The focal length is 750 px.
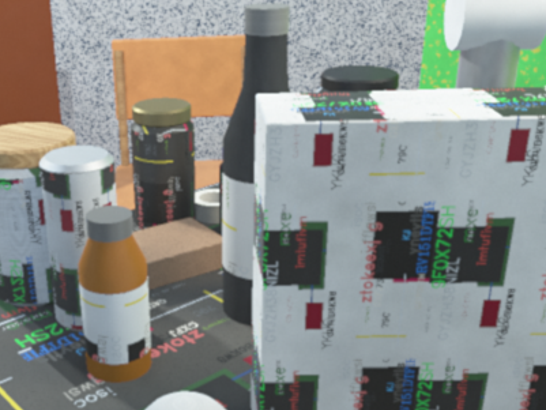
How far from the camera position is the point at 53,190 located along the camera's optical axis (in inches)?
19.95

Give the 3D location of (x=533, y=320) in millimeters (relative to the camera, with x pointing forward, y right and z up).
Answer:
(406, 132, -60)

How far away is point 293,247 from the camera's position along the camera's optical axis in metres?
0.377

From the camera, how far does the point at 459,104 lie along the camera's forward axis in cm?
38.5

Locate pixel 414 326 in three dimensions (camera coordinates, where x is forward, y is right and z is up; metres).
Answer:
(0.401, 0.073, -0.063)

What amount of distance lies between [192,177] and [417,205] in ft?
1.212

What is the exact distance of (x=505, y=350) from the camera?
41.2cm

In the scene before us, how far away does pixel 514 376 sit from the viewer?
419mm

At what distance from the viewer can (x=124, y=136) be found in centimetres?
230.6

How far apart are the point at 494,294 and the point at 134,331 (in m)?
0.224

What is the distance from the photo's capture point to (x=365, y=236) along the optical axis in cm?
37.9

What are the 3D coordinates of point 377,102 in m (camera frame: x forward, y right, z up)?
(0.387, 0.051, 0.051)

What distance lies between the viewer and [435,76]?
1088 millimetres

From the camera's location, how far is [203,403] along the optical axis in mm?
387
